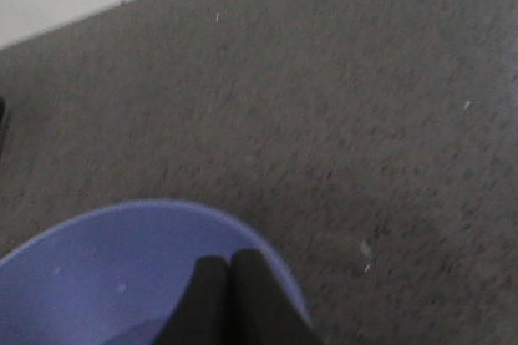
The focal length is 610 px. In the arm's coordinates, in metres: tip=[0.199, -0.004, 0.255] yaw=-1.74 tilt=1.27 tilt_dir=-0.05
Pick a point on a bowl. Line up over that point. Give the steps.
Bowl: at (79, 320)
Spot straight below the gripper: below the picture
Error right in the picture ≈ -0.108 m
Error up in the picture ≈ 0.083 m
Picture right, in the arm's axes = (cos(yaw), sin(yaw)) = (cos(-1.74), sin(-1.74)) = (-0.168, -0.986)
Picture up, in the arm's axes = (-sin(yaw), cos(yaw)) = (0.986, -0.168)
Move = error right * picture right + error up * picture up = -0.108 * (-0.168, -0.986) + 0.083 * (0.986, -0.168) = (0.100, 0.093) m
Goal = tip + move = (0.199, -0.004) + (0.100, 0.093) = (0.299, 0.089) m
Distance to move = sqrt(0.100^2 + 0.093^2) = 0.137 m
Lined up before moving (within 0.02 m)? 0.137 >= 0.02, so no
